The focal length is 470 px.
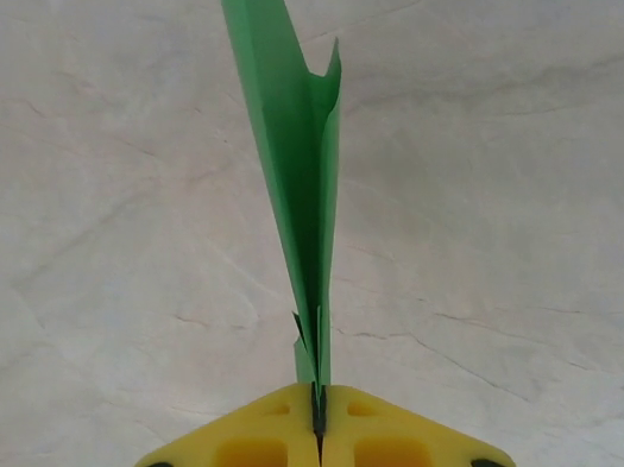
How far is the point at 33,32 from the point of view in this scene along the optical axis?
0.331 m

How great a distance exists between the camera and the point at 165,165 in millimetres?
285

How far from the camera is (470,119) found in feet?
0.722

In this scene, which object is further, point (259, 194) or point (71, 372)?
point (71, 372)

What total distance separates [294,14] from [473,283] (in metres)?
0.172

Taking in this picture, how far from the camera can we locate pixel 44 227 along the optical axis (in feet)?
1.056

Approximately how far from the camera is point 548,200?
20.6 cm

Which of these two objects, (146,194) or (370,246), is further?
(146,194)

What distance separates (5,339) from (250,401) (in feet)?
0.657

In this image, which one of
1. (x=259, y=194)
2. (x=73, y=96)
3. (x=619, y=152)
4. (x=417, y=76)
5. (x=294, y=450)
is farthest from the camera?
(x=73, y=96)

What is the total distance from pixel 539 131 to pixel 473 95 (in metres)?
0.034

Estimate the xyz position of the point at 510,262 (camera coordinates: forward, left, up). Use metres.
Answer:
(0.211, -0.091, -0.013)

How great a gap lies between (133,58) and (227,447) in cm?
28.7

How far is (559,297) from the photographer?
0.667ft

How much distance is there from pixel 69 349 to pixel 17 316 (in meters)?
0.055

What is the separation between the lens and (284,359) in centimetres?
25.1

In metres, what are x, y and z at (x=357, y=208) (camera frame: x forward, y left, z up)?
(0.239, -0.023, 0.013)

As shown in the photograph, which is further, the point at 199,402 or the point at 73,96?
the point at 73,96

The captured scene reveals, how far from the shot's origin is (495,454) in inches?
2.53

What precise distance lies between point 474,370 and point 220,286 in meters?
0.142

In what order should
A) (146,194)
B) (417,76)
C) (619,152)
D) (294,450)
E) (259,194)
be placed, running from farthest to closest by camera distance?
1. (146,194)
2. (259,194)
3. (417,76)
4. (619,152)
5. (294,450)

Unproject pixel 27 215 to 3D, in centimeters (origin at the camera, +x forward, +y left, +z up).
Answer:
(32.8, 20.0, 1.3)

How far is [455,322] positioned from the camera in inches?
8.62
